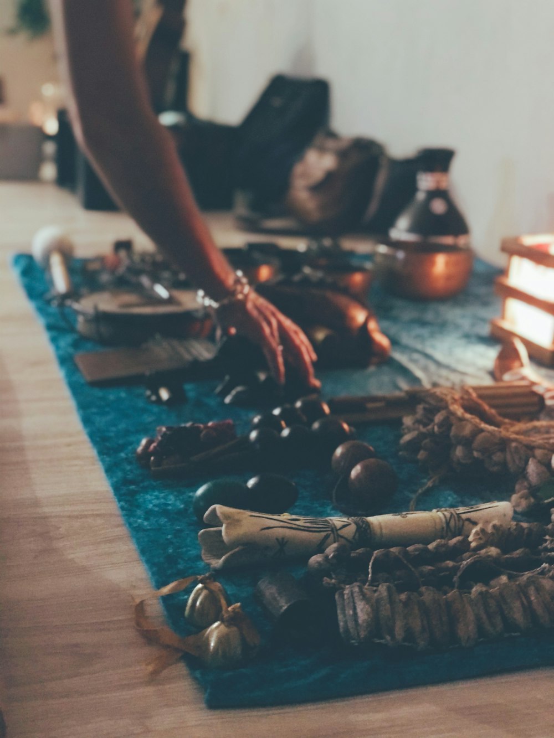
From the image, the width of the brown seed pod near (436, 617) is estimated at 2 centimetres.
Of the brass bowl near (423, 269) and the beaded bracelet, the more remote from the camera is the brass bowl.
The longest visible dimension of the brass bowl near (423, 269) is 15 centimetres.
